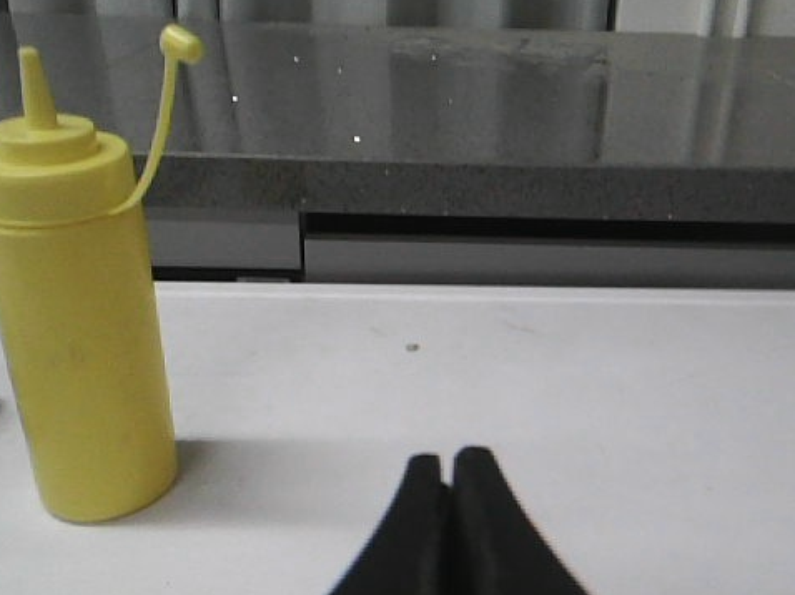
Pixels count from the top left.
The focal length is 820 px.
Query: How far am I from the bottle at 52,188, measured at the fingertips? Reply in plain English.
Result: My estimate: 25.1 cm.
